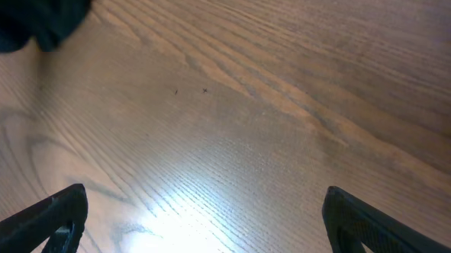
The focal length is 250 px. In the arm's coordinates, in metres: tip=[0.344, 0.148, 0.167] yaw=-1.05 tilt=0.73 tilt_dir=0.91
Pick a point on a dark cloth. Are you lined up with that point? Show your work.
Dark cloth: at (16, 8)
Spot straight below the gripper: (260, 186)
Error right in the image ≈ -0.339 m
Error up in the image ≈ 0.252 m
Image right, in the arm's axes = (cos(yaw), sin(yaw)) = (cos(-1.05), sin(-1.05)) = (0.498, -0.867)
Image up, in the arm's axes = (-sin(yaw), cos(yaw)) = (0.867, 0.498)
Move = error right × image right + error up × image up = -0.339 × (0.498, -0.867) + 0.252 × (0.867, 0.498) = (0.050, 0.419) m
Target = tip + move = (0.344, 0.148) + (0.050, 0.419) = (0.394, 0.567) m
Length of the move = √(0.050² + 0.419²) = 0.422 m
Lined up (within 0.02 m)? 0.422 ≥ 0.02, so no
